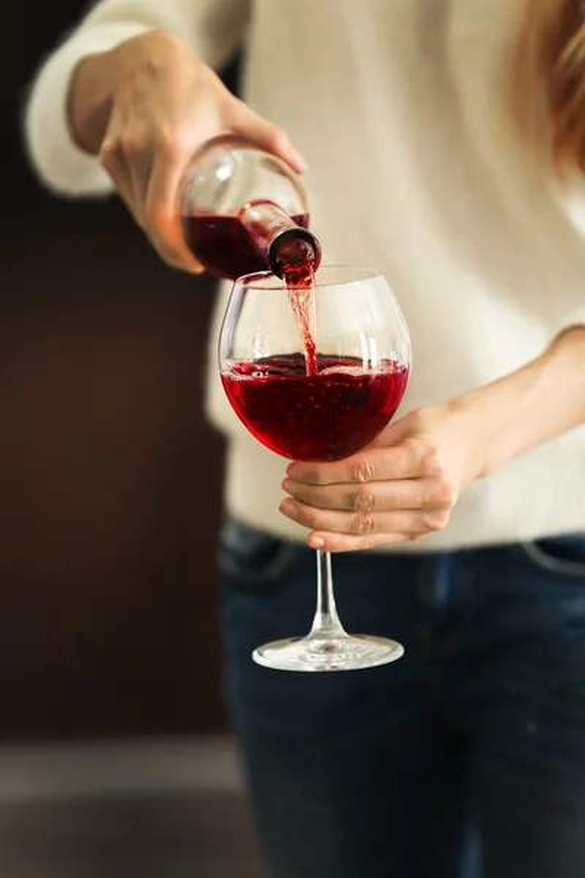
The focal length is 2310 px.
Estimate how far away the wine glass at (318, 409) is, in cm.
123.0
